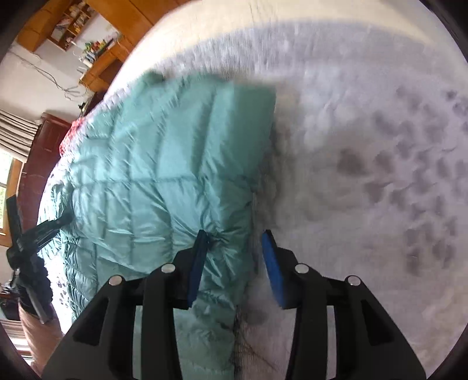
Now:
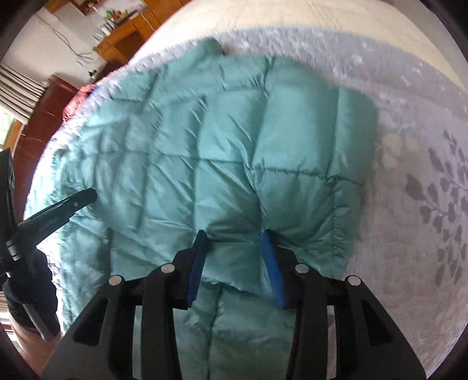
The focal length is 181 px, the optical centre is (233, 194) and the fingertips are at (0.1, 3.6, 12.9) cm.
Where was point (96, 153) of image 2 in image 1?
[79, 186]
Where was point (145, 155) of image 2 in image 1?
[105, 183]
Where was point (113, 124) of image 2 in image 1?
[89, 160]
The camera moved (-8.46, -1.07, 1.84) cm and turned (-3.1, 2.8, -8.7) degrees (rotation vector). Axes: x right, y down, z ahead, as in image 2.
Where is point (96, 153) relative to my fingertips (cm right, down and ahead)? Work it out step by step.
In image 1: (79, 186)
Lens distortion: too large to triangulate
Depth by eye ~ 21.7 cm
Right of the camera ~ -21.5 cm
Down from the camera ~ -6.4 cm
Offset = (right, down, depth) - fingertips = (-21.5, -6.4, 21.7) - (0.1, 3.6, 12.9) = (-21.6, -10.0, 8.8) cm
Would closing now pinch that exact spot? no
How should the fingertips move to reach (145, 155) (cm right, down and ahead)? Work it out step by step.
In image 1: (105, 183)
Lens distortion: too large to triangulate
Depth by eye ~ 17.3 cm
Right of the camera ~ -9.3 cm
Down from the camera ~ -4.1 cm
Offset = (right, down, depth) - fingertips = (-9.3, -4.1, 17.3) - (0.1, 3.6, 12.9) = (-9.4, -7.7, 4.4) cm
Would closing now pinch that exact spot? no
